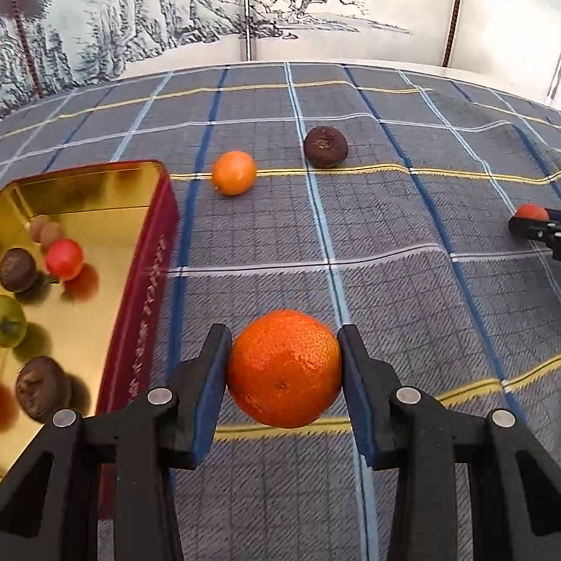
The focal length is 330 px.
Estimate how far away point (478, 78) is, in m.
0.560
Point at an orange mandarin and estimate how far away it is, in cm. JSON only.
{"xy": [285, 368], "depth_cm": 9.0}
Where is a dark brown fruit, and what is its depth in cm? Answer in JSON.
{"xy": [324, 146], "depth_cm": 28.8}
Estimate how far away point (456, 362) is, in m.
0.160
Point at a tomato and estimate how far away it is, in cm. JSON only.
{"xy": [532, 211], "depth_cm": 23.3}
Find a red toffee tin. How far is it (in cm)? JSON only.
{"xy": [136, 292], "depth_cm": 16.2}
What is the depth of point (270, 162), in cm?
30.5
